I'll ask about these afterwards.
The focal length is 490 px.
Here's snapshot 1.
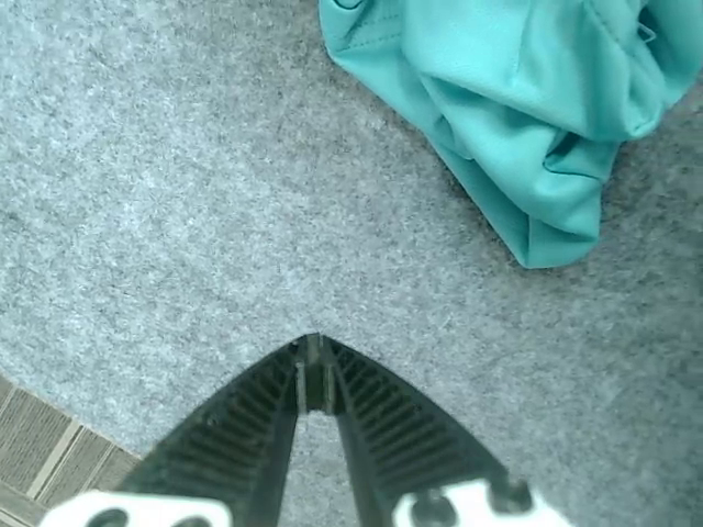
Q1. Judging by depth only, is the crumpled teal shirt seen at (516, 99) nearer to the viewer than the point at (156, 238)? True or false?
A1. True

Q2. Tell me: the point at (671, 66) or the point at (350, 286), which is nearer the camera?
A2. The point at (671, 66), by the look of it.

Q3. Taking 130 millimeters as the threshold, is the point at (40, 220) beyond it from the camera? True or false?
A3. True

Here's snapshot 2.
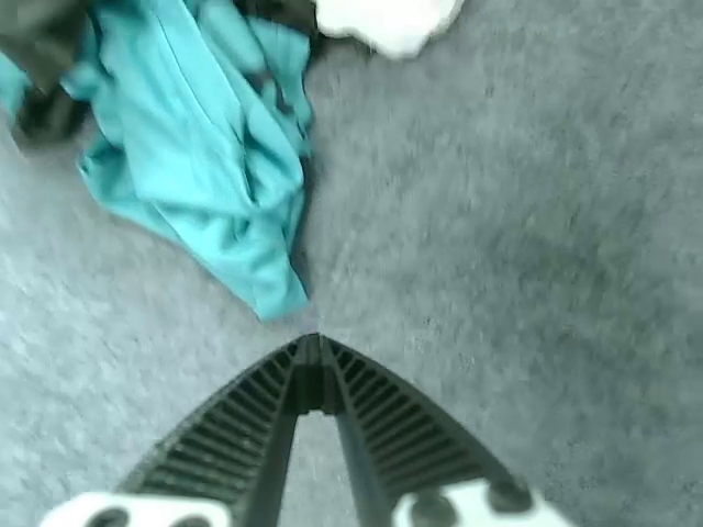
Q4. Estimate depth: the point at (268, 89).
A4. About 261 millimeters from the camera.

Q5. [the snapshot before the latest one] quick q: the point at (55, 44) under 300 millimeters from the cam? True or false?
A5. True

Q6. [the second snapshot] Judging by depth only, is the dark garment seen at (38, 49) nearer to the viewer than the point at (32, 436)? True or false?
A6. True

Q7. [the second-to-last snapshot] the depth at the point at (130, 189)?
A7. Depth: 213 millimeters.

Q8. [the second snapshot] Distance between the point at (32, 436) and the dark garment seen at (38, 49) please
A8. approx 212 millimeters

